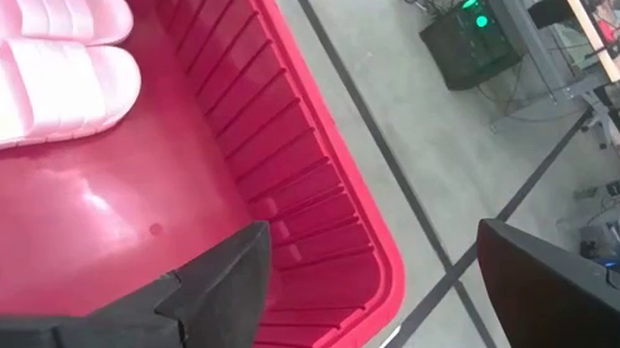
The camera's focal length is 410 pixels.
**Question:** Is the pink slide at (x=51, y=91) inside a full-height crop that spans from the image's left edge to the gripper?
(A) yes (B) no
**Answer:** (A) yes

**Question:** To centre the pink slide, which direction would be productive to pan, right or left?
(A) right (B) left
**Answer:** (B) left

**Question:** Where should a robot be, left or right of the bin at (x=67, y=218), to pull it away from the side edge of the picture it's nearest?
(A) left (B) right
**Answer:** (B) right

